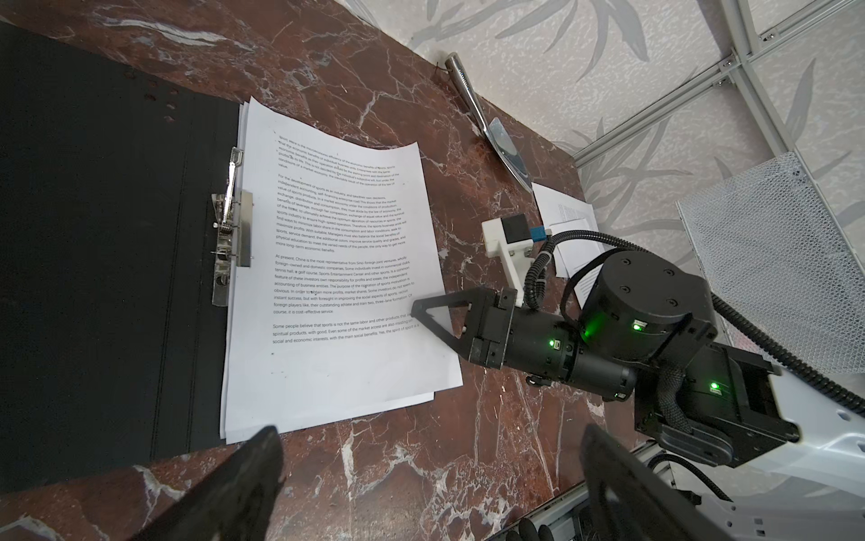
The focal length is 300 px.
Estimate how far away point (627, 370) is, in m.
0.247
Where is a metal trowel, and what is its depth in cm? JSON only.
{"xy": [493, 130], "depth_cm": 61.3}
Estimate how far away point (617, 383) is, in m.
0.249
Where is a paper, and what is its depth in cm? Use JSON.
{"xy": [331, 354], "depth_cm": 30.6}
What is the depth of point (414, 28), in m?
0.552
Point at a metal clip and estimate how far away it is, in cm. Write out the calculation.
Position in the image: (232, 211)
Opposite edges: (213, 226), (251, 226)
Apparent size = 251 − 213 = 38 px
Physical size ≈ 3.4 cm
Distance from the camera = focal length × physical size / apparent size = 300 × 3.4 / 38 = 26.8 cm
